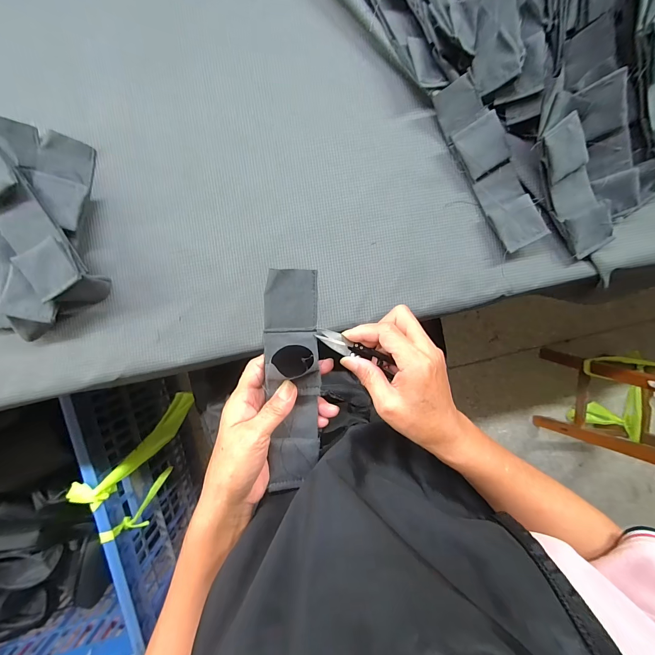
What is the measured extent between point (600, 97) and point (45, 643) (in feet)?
5.12

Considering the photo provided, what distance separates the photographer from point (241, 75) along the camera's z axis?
36.8 cm

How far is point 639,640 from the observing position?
0.512 ft

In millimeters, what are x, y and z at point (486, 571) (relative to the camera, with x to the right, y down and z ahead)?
(84, 129, 164)

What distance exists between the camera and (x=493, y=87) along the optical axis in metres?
0.34

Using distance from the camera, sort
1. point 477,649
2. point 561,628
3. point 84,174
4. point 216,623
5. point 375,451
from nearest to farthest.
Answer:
point 477,649, point 561,628, point 216,623, point 375,451, point 84,174

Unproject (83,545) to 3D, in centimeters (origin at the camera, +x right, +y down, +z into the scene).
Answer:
(-60.7, 54.2, 76.9)

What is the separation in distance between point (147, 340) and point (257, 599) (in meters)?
0.28

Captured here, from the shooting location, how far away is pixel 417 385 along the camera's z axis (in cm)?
23.0

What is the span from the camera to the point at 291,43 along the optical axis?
371 mm

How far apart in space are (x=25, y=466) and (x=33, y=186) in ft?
2.39

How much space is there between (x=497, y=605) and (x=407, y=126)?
0.43m

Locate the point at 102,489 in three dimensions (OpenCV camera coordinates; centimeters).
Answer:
(-46.5, 33.5, 63.8)

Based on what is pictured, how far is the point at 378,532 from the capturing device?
0.581 ft

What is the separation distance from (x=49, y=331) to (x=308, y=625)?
39.1 centimetres

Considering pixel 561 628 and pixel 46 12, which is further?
pixel 46 12

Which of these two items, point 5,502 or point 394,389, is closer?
point 394,389

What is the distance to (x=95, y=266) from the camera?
0.34 m

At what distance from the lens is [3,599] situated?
0.74 m

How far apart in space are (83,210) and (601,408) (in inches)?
60.09

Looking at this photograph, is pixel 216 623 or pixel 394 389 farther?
pixel 394 389

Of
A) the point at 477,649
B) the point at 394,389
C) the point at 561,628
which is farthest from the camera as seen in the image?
the point at 394,389

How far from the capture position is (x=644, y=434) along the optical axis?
0.98m
